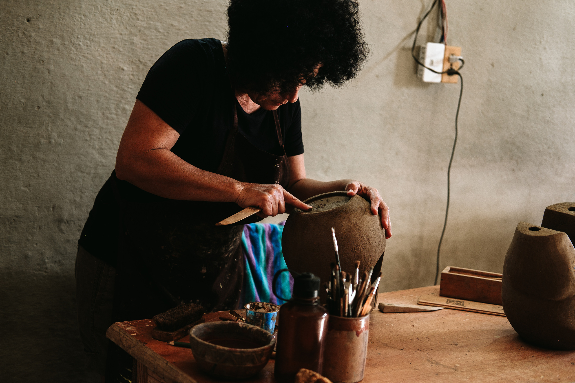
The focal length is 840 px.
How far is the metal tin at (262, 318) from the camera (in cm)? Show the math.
Edge pixels: (245, 307), (280, 307)
Real span across the line of sight ≈ 6.2 cm
Span in pixels = 280 - 245 = 35 px
Distance from the camera = focal length · real span / span in pixels = 840 · 6.2 / 35 = 148.8 cm
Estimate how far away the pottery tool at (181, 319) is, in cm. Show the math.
Edge pixels: (152, 333), (204, 310)
Real span across the line of sight ≈ 10.1 cm
Span in pixels = √((204 - 152)² + (333 - 310)²) = 57 px
Distance from the camera = focal length · real span / span in pixels = 840 · 10.1 / 57 = 148.8 cm
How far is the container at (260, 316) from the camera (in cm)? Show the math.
Edge pixels: (245, 307), (280, 307)
Real span across the line of sight ≈ 6.1 cm
Span in pixels = 280 - 245 = 35 px
Distance from the camera = focal length · real span / span in pixels = 840 · 6.1 / 35 = 146.4 cm
